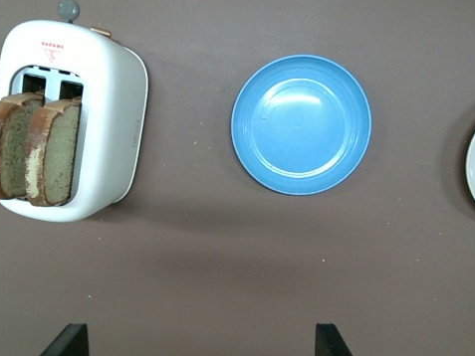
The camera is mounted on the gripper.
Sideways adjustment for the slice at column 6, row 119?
left 195 millimeters
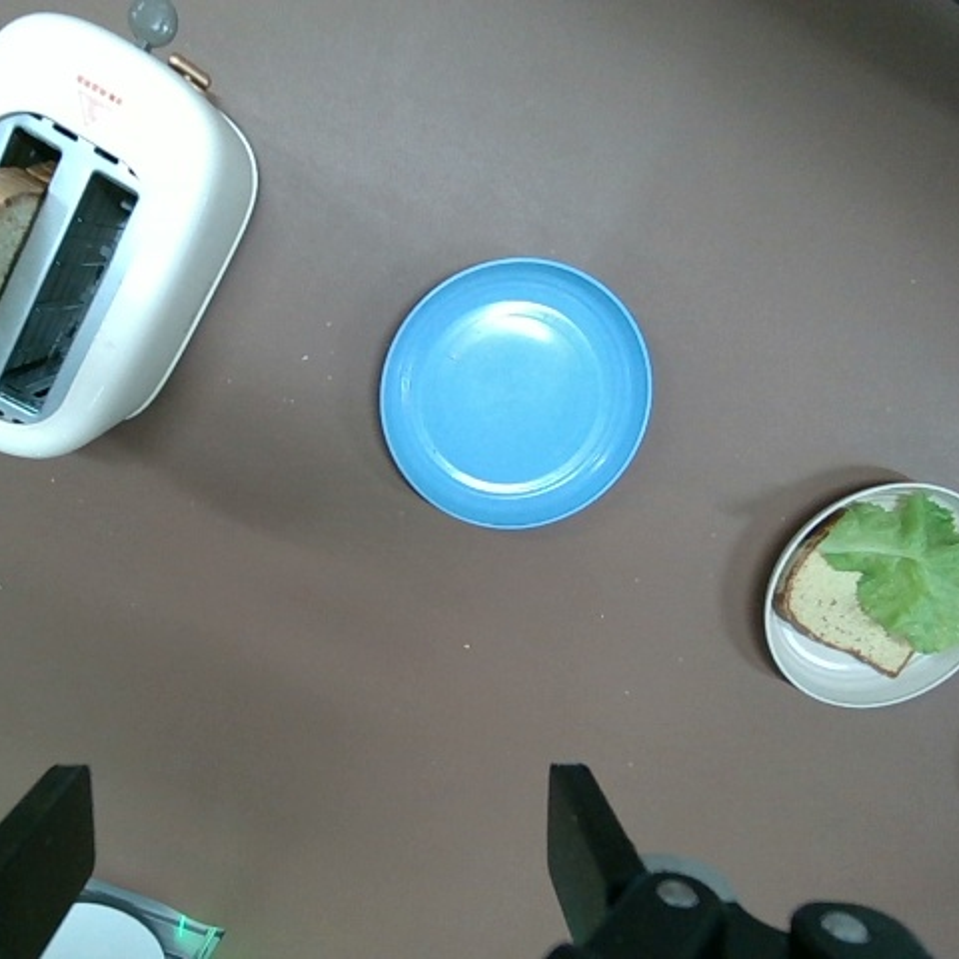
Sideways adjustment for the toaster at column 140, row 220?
left 107 millimeters
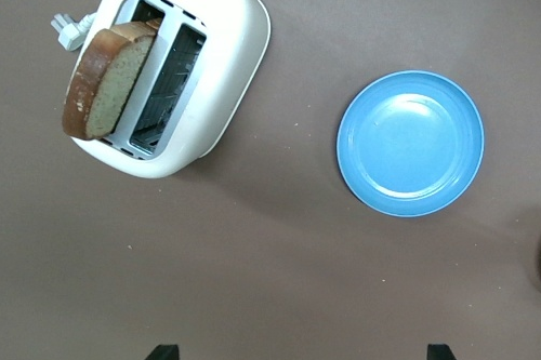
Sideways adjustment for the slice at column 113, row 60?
left 161 millimeters
